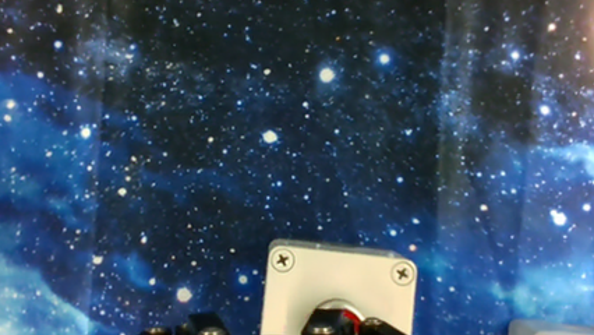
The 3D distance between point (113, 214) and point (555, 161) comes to 28.2 cm.
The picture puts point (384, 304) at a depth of 31.8 cm.
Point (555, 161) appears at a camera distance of 40.7 cm.
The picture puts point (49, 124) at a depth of 39.6 cm.
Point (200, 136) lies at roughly 39.9 cm from the camera.
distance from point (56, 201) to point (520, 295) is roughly 29.9 cm
